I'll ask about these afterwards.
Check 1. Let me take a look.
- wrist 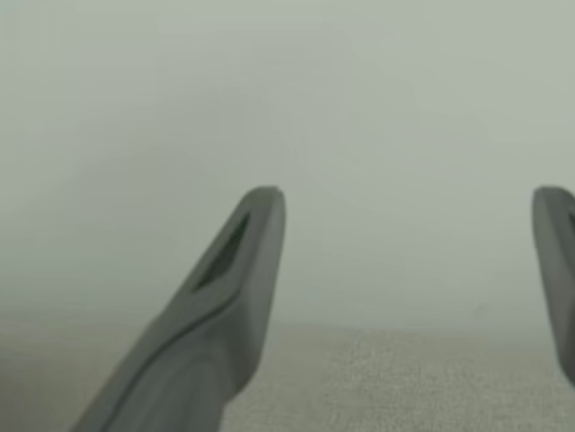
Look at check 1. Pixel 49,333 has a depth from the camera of four hundred fifty-three millimetres.
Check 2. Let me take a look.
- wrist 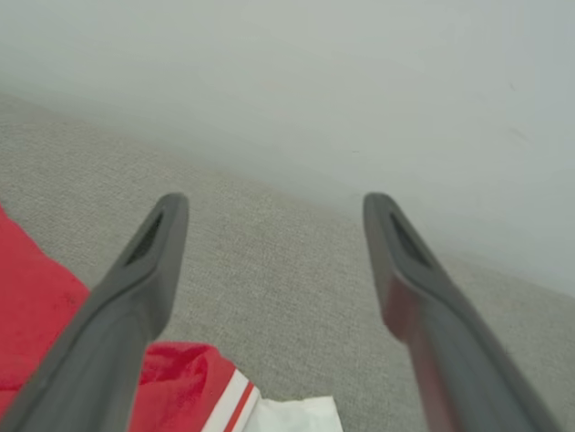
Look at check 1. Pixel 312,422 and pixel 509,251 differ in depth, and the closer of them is pixel 312,422.
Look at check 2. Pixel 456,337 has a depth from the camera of seventy-four millimetres.
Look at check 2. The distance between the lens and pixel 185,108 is six hundred twenty-six millimetres.
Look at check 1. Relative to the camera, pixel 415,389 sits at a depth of three hundred fifty-three millimetres.
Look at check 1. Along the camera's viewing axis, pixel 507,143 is five hundred seventeen millimetres out.
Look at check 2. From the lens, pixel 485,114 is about five hundred eleven millimetres away.
